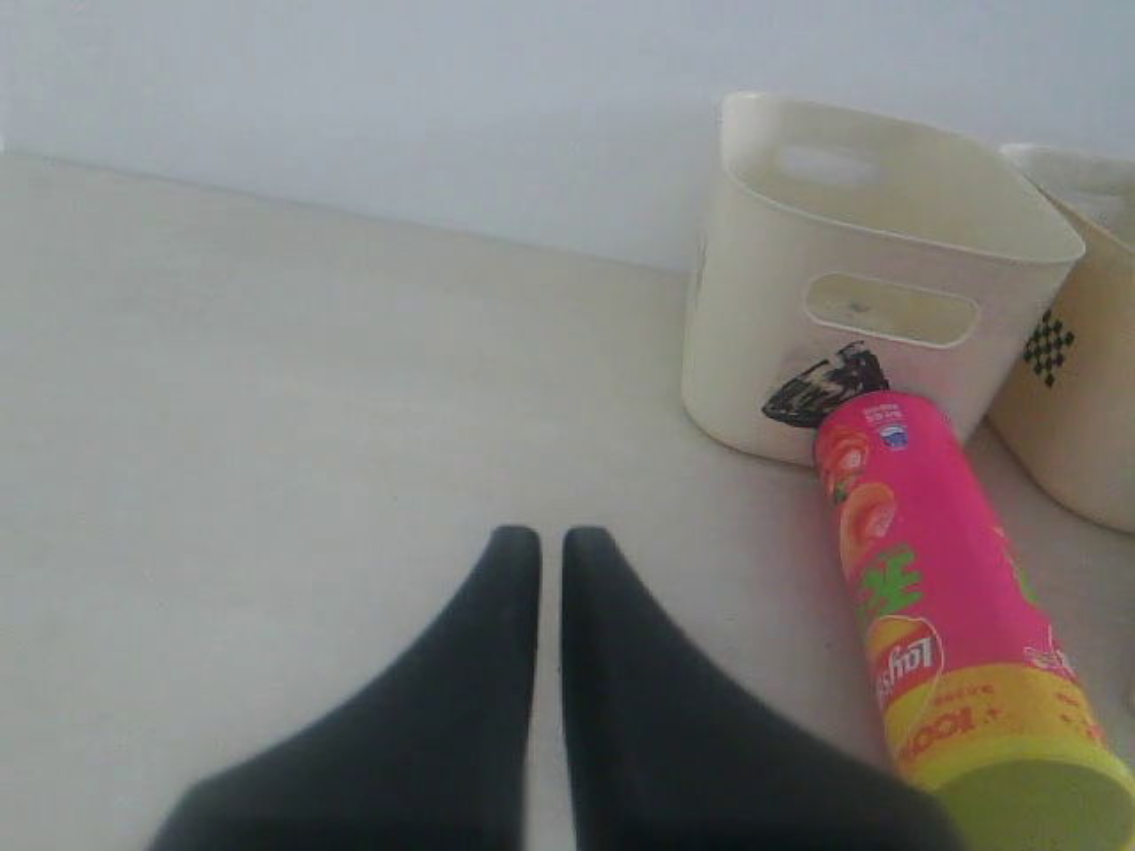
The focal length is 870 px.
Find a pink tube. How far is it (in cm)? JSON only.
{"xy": [931, 623], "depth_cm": 31.2}
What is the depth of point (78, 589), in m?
0.333
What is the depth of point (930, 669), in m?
0.299
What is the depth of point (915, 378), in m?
0.430
